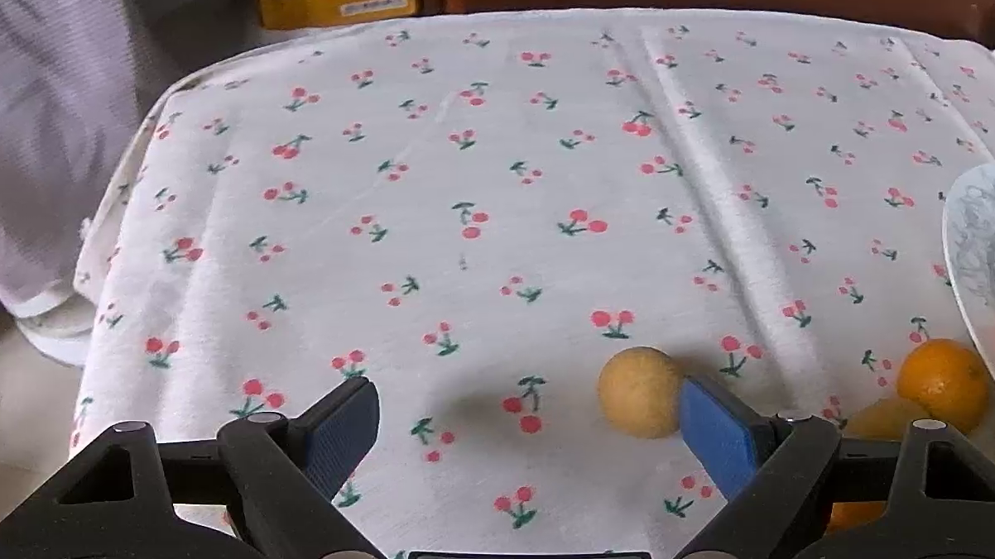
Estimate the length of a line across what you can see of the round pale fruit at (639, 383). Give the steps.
True span ≈ 2.6 cm
Opposite edges: (634, 437), (644, 347)
Apparent span = √((644 − 634)² + (437 − 347)²) = 91 px
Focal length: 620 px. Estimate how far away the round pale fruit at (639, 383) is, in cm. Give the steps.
Depth = focal length × true span ÷ apparent span = 620 × 2.6 ÷ 91 = 17.7 cm
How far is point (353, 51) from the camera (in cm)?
29.9
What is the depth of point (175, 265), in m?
0.21
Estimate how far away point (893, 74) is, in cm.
32.7
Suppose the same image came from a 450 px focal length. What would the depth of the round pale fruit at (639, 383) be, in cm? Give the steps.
Depth = focal length × true span ÷ apparent span = 450 × 2.6 ÷ 91 = 12.9 cm
